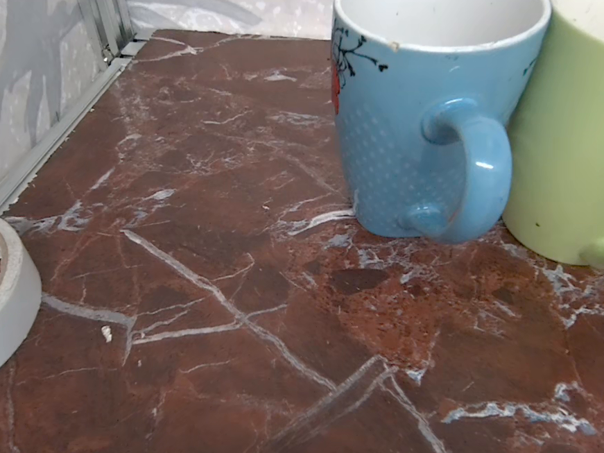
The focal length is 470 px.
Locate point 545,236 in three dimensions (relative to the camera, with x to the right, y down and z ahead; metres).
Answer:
(0.113, 0.005, 0.230)

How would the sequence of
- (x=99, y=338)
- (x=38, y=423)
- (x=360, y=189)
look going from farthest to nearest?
(x=360, y=189)
(x=99, y=338)
(x=38, y=423)

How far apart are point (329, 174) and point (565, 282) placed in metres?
0.132

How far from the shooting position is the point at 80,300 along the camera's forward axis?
221mm

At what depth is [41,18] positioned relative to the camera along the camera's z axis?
378 millimetres

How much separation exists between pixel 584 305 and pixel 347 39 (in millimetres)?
155

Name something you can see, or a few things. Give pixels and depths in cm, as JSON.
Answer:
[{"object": "blue mug", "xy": [428, 113], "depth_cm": 18.0}]

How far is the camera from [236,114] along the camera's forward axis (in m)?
0.328

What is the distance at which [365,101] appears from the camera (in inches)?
7.47

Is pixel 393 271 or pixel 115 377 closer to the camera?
pixel 115 377

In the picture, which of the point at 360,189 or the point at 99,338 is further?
the point at 360,189

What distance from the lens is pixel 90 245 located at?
0.801ft

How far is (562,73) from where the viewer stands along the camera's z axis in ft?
0.609

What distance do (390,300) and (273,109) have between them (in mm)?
167

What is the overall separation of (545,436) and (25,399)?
20.8 centimetres

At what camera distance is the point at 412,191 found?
0.215 m

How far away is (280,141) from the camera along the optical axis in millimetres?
308

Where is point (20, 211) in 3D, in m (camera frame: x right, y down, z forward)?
(-0.167, -0.008, 0.262)
